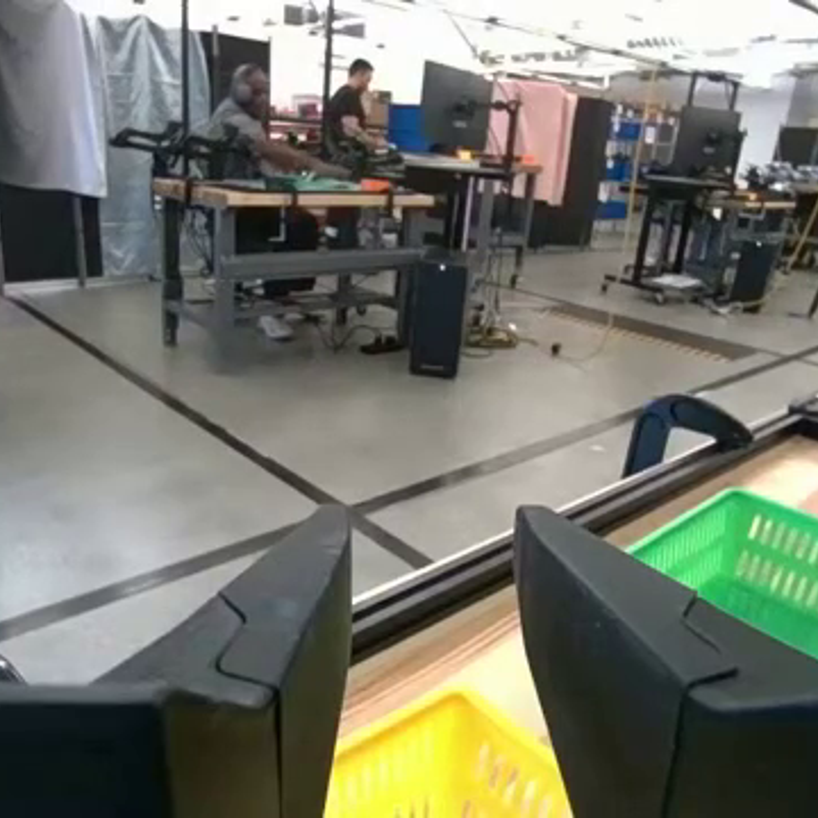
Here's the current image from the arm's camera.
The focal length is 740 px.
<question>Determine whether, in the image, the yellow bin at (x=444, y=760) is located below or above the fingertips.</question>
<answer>In the image, the yellow bin at (x=444, y=760) is below the fingertips.</answer>
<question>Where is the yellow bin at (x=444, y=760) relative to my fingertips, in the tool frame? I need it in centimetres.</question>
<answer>Go 1.4 centimetres to the right, 15.0 centimetres down and 10.8 centimetres forward.</answer>
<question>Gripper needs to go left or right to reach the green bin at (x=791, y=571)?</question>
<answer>My answer: right.</answer>
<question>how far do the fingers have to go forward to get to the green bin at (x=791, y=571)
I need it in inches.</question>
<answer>11.1 inches ahead.</answer>
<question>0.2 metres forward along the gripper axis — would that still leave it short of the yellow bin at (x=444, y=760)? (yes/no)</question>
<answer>No</answer>
